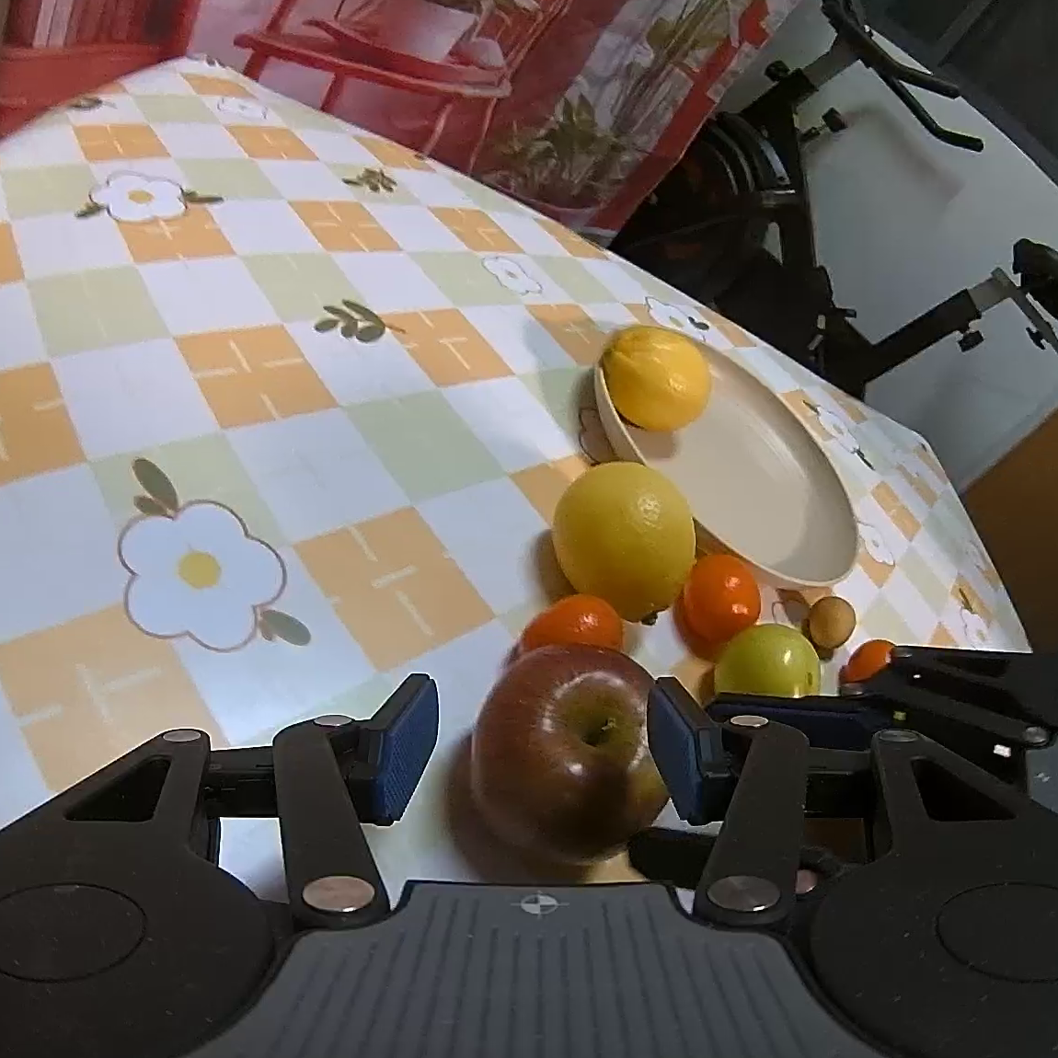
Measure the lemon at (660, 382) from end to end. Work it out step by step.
Real size ≈ 6.0 cm
Edges: (639, 325), (678, 430)
Size in pixels = √((678 − 639)² + (430 − 325)²) = 112 px
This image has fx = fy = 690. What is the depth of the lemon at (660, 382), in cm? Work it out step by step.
Distance from the camera = focal length × real size / size in pixels = 690 × 6.0 / 112 = 37.0 cm
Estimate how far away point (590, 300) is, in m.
0.466
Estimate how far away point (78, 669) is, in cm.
16.2
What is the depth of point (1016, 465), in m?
0.850
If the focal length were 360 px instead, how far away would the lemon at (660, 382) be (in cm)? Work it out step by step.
Distance from the camera = focal length × real size / size in pixels = 360 × 6.0 / 112 = 19.3 cm
